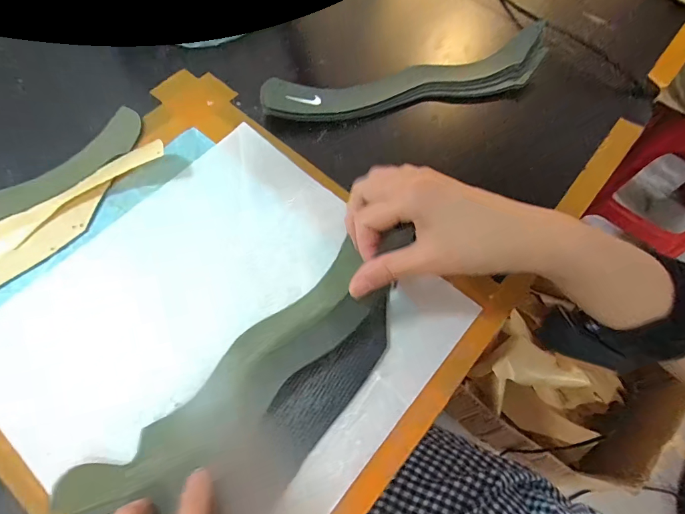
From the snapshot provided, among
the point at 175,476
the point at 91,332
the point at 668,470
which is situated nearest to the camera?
the point at 175,476

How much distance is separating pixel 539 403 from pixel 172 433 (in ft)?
2.335

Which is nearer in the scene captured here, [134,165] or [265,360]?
[265,360]

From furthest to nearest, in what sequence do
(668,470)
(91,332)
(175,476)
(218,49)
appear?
(668,470) > (218,49) > (91,332) > (175,476)

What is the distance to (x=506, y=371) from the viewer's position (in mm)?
725

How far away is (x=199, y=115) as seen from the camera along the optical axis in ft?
1.202

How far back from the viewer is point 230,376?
0.869ft

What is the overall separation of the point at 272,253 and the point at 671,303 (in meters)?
0.264

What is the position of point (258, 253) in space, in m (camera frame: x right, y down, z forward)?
(-0.066, -0.002, 0.311)

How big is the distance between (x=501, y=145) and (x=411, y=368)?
0.427m

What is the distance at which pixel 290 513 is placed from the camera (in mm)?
231

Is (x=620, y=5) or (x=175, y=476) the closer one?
(x=175, y=476)

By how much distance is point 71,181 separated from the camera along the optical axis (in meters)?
0.324

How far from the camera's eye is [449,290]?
0.302m

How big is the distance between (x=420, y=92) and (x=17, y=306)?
1.252 ft

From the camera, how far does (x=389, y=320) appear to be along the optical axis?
0.288 metres

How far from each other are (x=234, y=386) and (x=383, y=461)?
108 millimetres

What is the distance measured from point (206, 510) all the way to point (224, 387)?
69 millimetres

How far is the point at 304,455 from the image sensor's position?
0.247 meters

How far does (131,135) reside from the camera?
0.351m

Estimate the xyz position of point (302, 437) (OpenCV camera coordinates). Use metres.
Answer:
(-0.026, 0.115, 0.252)

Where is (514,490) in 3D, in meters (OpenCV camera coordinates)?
(0.180, 0.245, 0.414)
